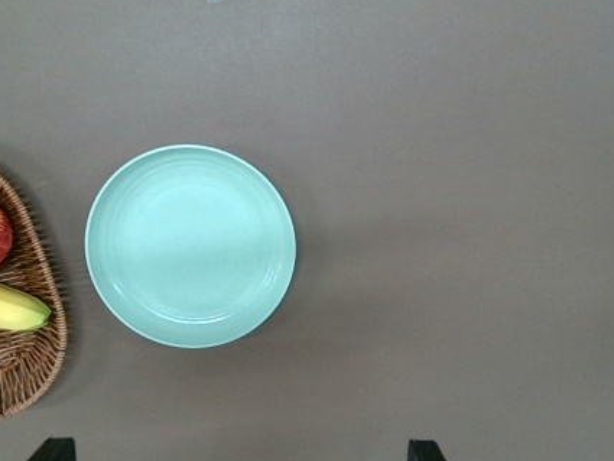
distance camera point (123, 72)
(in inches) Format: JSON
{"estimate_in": 20.1}
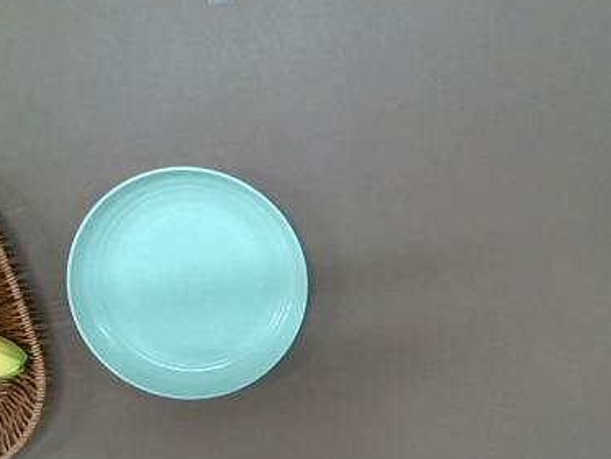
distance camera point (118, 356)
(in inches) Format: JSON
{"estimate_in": 21.0}
